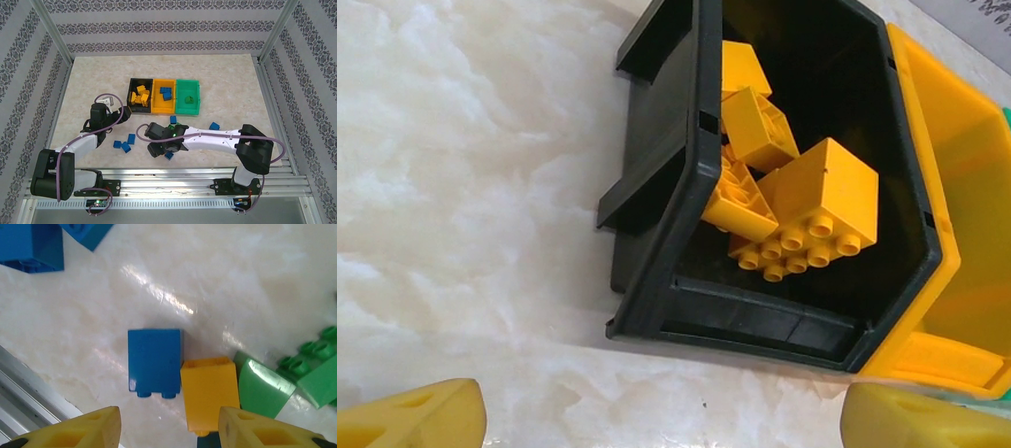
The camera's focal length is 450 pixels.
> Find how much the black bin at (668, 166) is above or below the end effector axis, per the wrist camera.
up 1.1 inches
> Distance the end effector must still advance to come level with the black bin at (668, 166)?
around 2.8 inches
